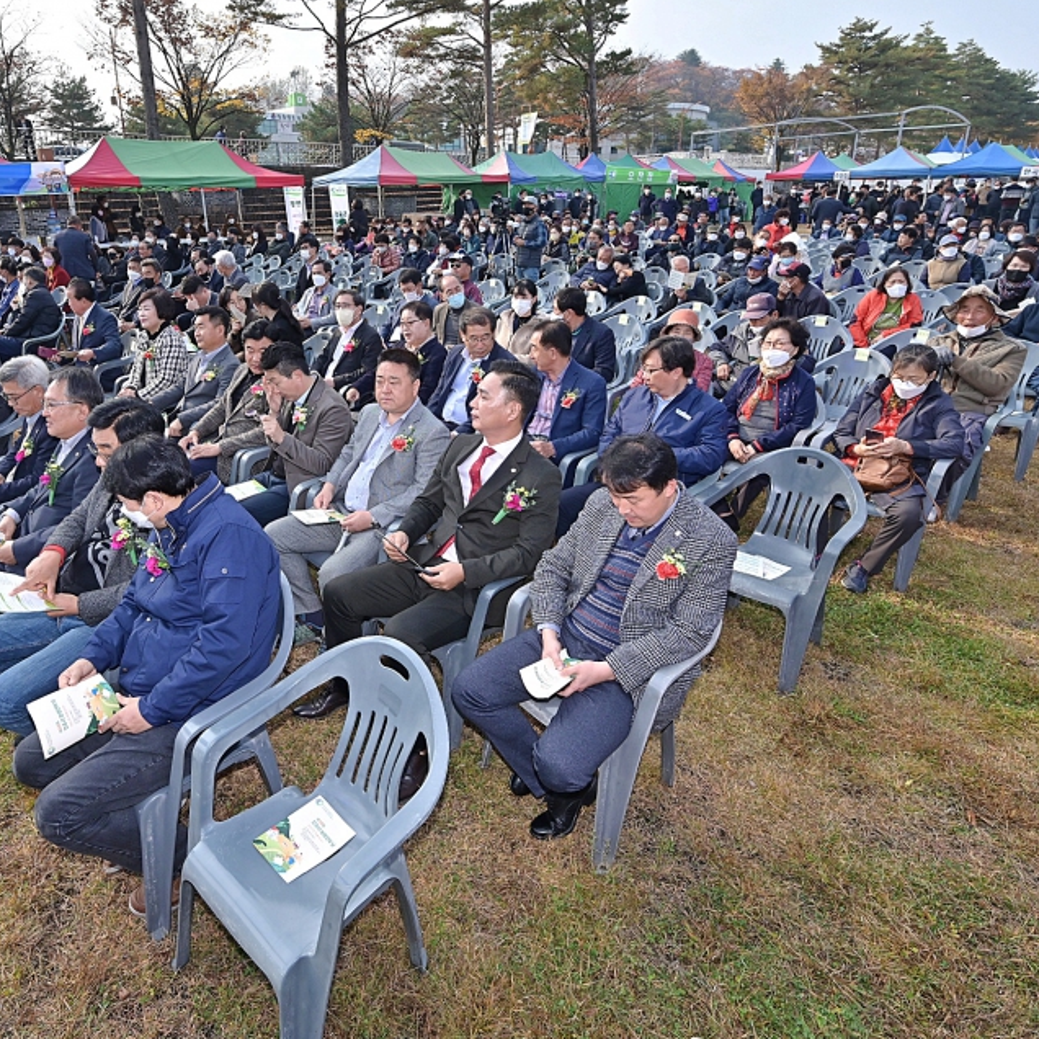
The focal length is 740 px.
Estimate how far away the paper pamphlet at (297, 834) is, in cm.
228.1
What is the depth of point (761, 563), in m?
3.678
